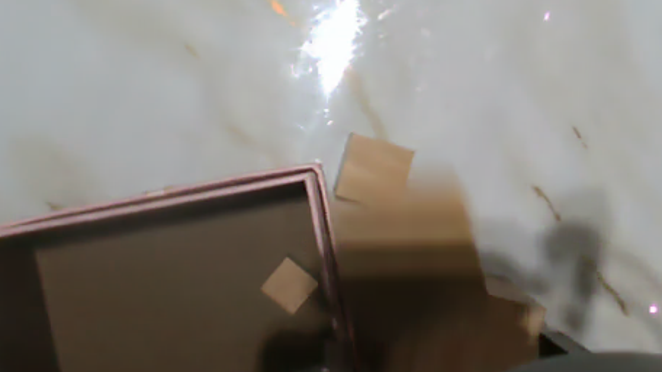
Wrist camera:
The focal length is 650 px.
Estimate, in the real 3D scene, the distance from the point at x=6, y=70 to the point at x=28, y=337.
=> Around 5.1 in
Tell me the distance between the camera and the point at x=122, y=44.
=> Around 12.7 in
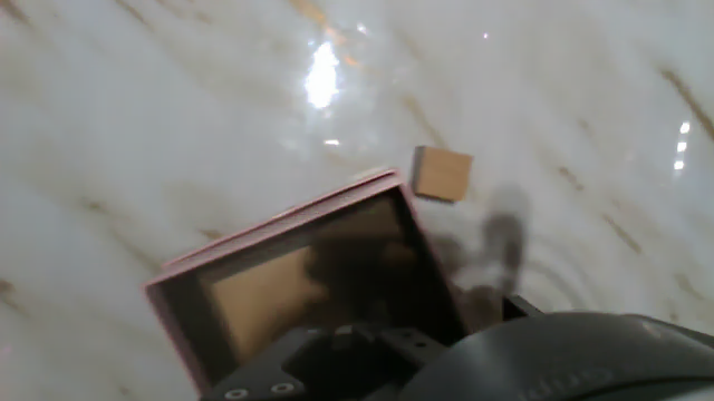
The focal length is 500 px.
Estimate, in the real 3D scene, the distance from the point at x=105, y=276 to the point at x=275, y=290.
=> Around 5.1 in
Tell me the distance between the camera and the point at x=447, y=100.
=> Around 12.9 in
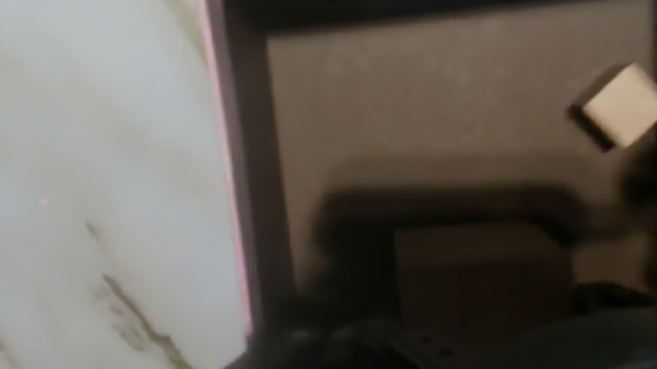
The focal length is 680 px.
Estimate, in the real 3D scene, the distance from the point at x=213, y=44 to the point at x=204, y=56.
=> Around 2.9 in
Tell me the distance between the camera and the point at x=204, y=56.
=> Around 10.0 in
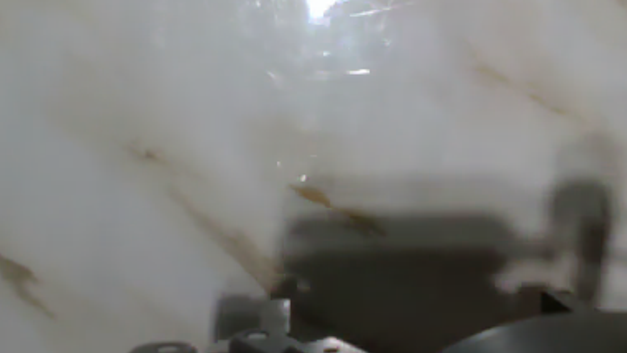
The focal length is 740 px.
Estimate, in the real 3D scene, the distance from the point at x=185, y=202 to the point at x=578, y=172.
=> Around 6.7 in
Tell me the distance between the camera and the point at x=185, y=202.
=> Around 13.0 in
